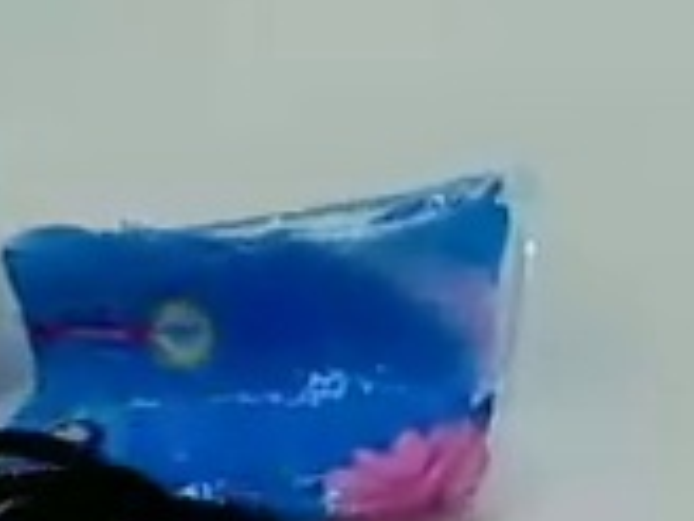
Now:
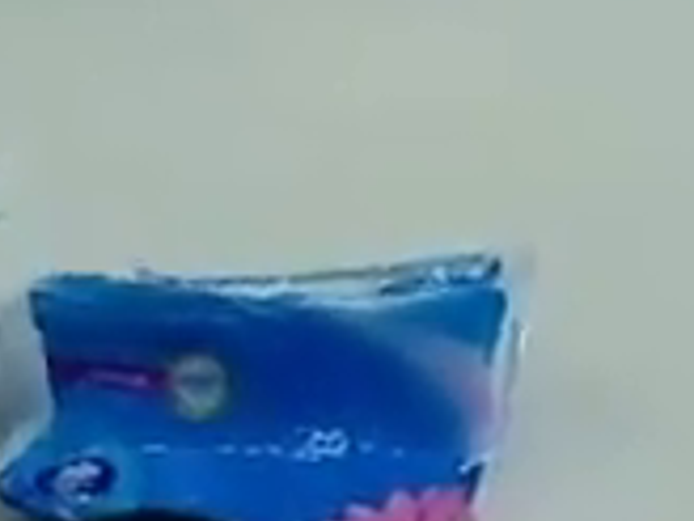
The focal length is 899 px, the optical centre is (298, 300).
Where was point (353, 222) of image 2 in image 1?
[342, 156]
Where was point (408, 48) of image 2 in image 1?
out of view
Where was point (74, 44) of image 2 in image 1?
[51, 10]
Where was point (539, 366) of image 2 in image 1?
[544, 284]
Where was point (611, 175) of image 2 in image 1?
[609, 88]
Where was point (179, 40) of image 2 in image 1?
out of view
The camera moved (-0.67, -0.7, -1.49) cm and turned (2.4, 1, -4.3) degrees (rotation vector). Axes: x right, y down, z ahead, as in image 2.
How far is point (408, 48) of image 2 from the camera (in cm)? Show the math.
Same point in image 1: out of view, so can't triangulate
Depth ≈ 41.1 cm
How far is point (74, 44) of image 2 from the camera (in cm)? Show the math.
Same point in image 1: (51, 10)
Lens distortion: too large to triangulate
Depth ≈ 53.7 cm
